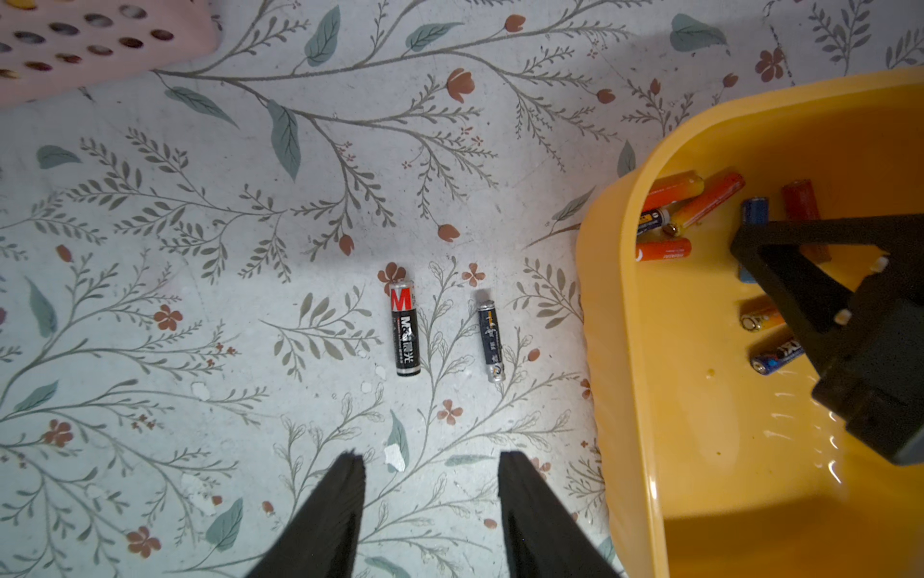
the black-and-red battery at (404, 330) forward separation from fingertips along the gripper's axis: 0.083 metres
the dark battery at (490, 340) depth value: 0.180 metres
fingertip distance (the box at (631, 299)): 0.084 metres
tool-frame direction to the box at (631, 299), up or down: up
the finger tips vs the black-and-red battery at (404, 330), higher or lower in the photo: lower
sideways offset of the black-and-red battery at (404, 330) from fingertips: 0.019 metres left
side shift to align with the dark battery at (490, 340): 0.027 metres right
